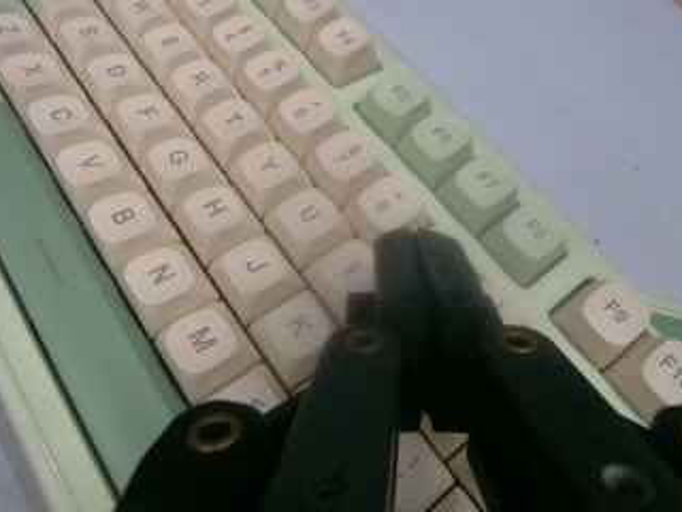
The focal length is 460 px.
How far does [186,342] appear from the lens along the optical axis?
10.2 cm

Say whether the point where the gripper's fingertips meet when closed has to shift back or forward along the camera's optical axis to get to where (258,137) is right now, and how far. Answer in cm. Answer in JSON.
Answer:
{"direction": "forward", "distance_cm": 2.1}

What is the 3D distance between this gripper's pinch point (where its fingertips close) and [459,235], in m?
0.024

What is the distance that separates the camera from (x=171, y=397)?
100mm

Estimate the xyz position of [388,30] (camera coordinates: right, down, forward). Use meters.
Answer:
(0.023, -0.106, 0.217)

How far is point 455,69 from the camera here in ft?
0.688

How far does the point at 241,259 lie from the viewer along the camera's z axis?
113 millimetres

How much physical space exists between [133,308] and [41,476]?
0.037 meters

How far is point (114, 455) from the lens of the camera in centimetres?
9.2

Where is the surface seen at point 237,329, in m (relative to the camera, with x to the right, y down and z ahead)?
(-0.023, 0.017, 0.108)

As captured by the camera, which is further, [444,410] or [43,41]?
[43,41]

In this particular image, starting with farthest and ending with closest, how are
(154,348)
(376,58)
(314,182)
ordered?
(376,58) > (314,182) > (154,348)

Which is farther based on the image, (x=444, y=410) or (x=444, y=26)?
(x=444, y=26)

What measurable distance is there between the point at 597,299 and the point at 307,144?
8.7 centimetres

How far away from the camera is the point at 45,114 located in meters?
0.128

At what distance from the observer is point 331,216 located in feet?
0.396

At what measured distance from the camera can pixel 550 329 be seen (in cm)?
11.5

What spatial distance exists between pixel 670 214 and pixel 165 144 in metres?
0.193

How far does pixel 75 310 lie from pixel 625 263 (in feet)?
0.579

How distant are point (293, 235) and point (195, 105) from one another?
0.052 m

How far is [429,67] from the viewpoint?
208 millimetres

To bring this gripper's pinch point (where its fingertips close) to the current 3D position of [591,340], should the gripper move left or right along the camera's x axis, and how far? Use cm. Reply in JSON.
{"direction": "right", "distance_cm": 4.5}

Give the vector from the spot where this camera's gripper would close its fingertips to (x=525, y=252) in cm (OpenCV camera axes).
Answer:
(3.1, -0.7, 0.6)

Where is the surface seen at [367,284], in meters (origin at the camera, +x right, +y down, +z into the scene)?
(0.007, 0.007, 0.112)

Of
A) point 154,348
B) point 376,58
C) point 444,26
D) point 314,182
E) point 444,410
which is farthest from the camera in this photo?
point 444,26

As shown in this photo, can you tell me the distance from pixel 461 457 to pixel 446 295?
35 millimetres
